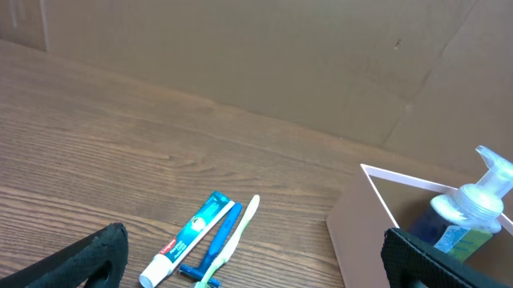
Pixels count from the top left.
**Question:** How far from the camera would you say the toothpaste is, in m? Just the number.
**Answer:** 0.317

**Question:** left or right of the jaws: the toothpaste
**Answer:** left

